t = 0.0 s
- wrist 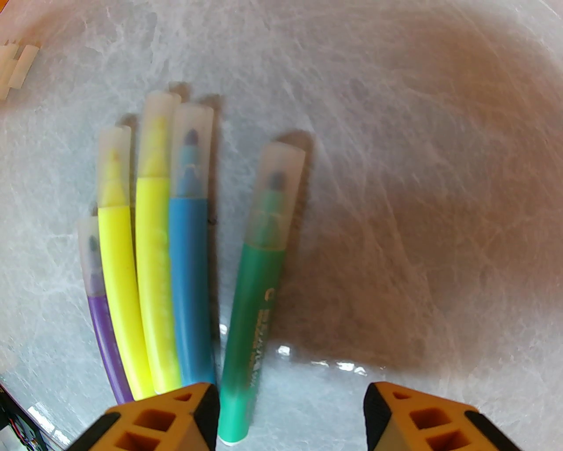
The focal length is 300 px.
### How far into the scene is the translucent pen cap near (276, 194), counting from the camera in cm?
10.5

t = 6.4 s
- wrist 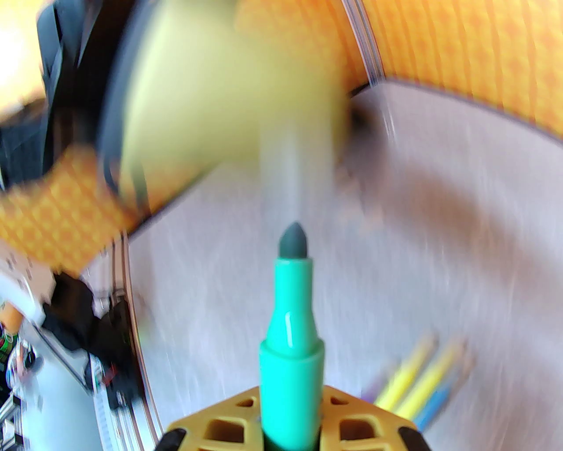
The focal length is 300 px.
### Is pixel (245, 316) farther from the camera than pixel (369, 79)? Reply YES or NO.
NO

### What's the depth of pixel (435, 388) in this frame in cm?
19.2

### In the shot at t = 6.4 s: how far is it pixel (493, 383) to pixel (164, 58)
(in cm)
28.3

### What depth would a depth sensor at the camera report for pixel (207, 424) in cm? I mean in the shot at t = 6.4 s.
6.2

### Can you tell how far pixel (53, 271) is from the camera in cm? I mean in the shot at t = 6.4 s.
27.2

